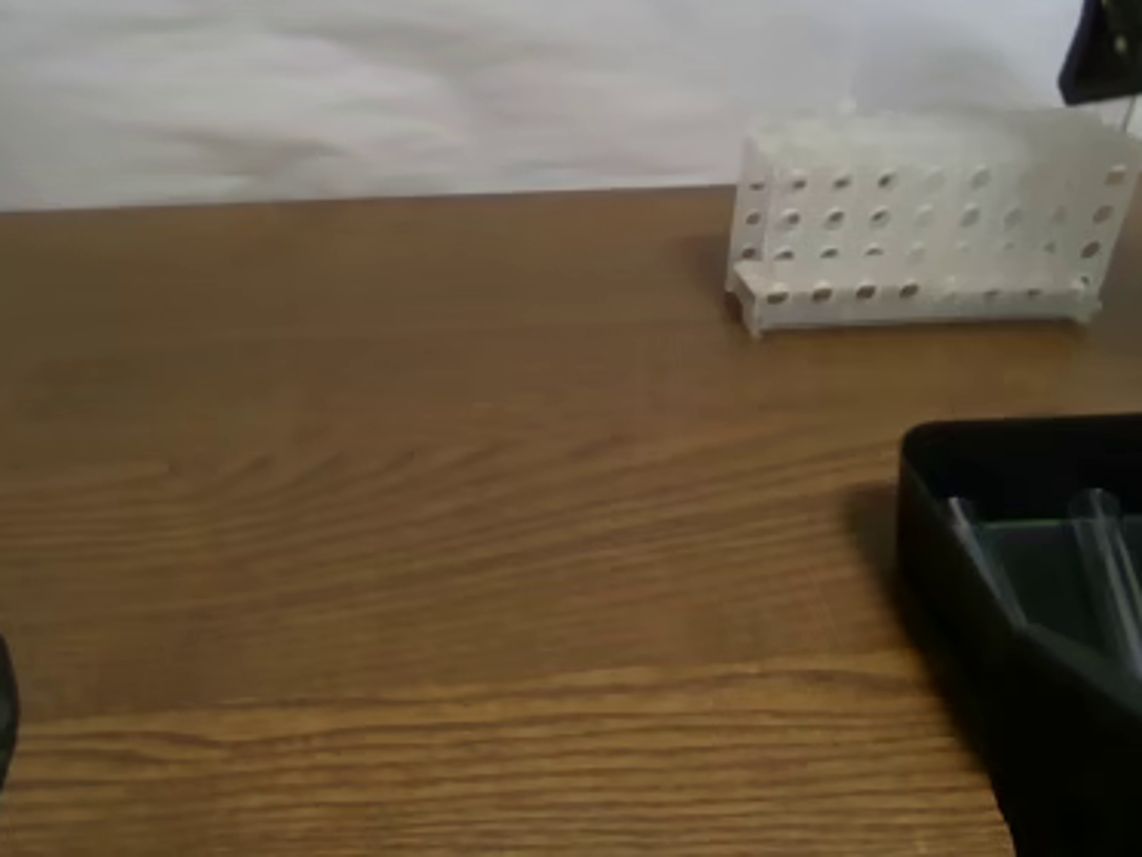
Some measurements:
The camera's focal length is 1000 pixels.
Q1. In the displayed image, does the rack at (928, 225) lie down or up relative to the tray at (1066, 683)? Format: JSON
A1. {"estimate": "up"}

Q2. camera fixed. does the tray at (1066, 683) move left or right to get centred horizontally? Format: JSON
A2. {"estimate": "left"}

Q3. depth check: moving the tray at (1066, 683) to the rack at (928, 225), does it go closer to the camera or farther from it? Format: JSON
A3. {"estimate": "farther"}

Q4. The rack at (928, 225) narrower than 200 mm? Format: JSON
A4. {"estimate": true}

